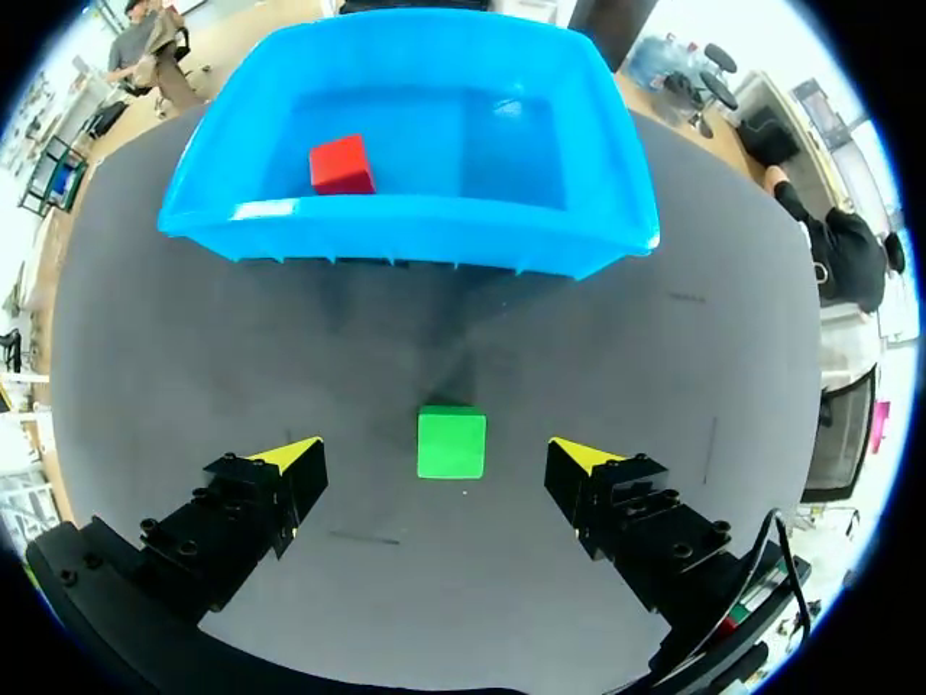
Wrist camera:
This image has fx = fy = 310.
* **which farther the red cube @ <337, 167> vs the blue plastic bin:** blue plastic bin
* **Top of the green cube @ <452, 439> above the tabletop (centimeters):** 2.9
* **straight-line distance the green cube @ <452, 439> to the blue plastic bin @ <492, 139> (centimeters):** 18.3
